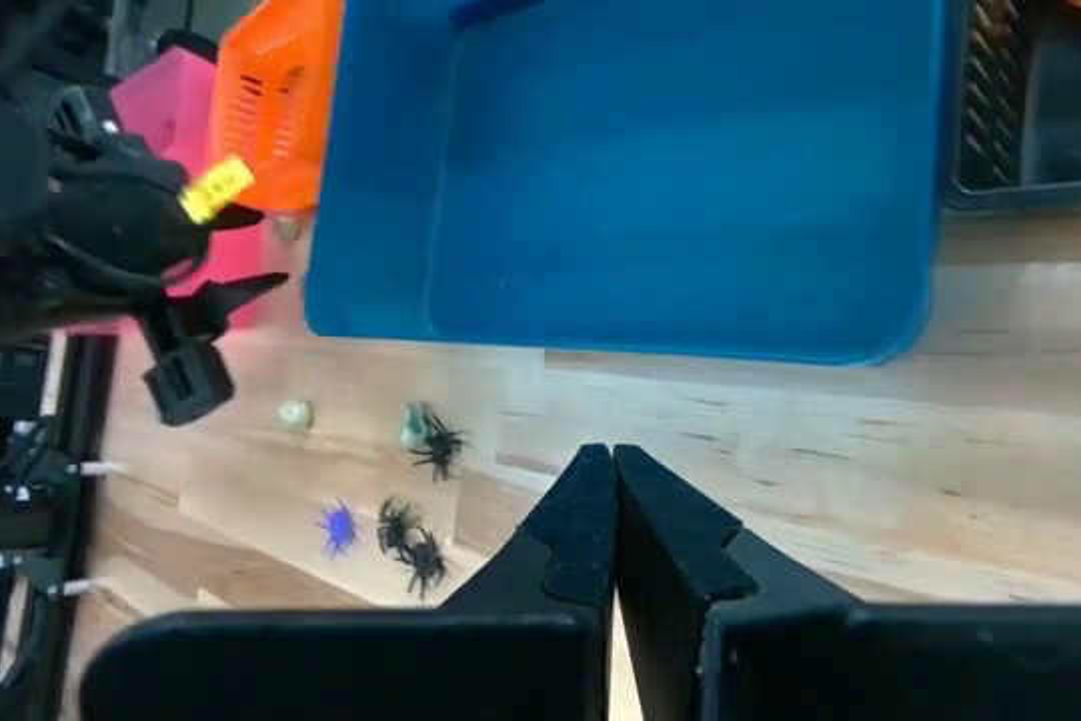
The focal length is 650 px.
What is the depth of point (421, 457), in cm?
33.7
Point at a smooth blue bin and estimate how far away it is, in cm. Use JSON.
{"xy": [631, 173], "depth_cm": 27.8}
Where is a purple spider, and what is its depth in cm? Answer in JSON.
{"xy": [337, 523], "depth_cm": 37.4}
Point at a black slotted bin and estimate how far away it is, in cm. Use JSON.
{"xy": [1067, 117], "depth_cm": 18.4}
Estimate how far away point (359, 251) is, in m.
0.313
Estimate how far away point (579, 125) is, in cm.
29.8
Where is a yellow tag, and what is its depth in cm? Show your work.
Location: (213, 191)
Endpoints: (187, 212), (244, 168)
Apparent span = sqrt((244 - 187)^2 + (212 - 168)^2) = 72 px
Physical span: about 3.7 cm
Depth = focal length * physical span / apparent span = 650 * 3.7 / 72 = 33.4 cm
